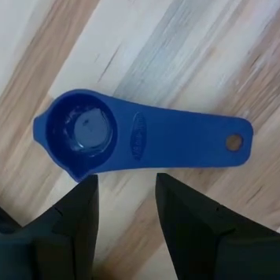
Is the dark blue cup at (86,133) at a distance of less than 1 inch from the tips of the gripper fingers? no
